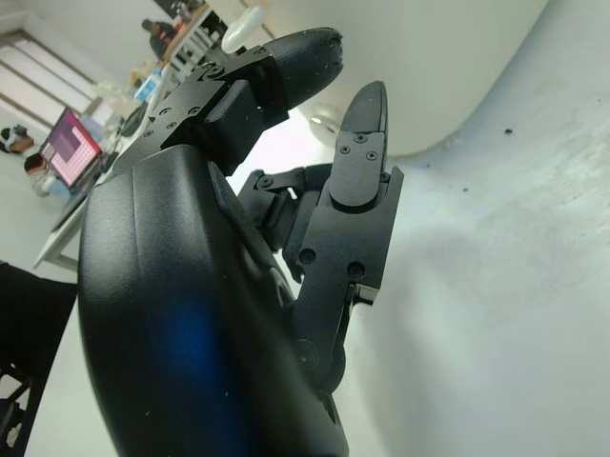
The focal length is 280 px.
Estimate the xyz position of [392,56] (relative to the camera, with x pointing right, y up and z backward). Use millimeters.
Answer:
(45, 79, -135)

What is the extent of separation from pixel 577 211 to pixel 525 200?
0.71 inches

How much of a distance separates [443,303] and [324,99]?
5.08 inches

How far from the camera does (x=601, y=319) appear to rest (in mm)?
91

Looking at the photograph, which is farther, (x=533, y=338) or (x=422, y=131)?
(x=422, y=131)

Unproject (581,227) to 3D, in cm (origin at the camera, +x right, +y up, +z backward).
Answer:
(10.8, -0.2, -10.6)

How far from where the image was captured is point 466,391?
0.106 metres

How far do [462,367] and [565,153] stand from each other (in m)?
0.102

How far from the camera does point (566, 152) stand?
12.1 centimetres

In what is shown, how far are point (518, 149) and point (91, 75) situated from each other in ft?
13.827

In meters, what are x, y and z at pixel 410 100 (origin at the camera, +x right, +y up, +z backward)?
(0.059, 0.063, -0.147)

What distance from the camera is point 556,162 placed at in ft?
0.399

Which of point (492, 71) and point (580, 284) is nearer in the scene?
point (580, 284)

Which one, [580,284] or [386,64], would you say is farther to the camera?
[386,64]

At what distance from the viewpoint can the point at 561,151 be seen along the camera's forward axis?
122mm

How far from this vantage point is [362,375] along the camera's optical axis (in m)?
0.132

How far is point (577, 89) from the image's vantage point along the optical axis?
0.424 feet

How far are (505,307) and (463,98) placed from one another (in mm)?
106

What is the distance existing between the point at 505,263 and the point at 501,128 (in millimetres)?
74

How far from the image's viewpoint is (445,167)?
0.155 metres

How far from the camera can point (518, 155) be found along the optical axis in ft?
0.437
